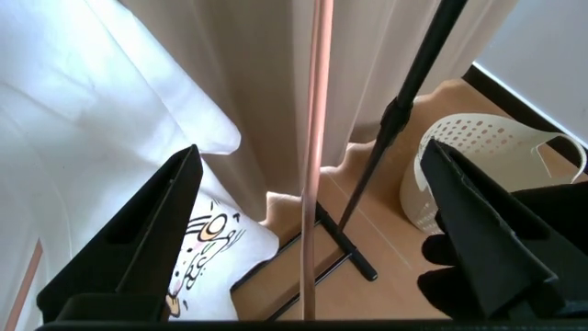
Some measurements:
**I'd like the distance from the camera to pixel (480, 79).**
around 138.3cm

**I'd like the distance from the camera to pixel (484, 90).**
around 140.0cm

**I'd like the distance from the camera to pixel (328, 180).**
around 125.3cm

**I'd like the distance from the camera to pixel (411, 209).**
around 106.7cm

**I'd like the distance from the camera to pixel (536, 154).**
around 93.3cm

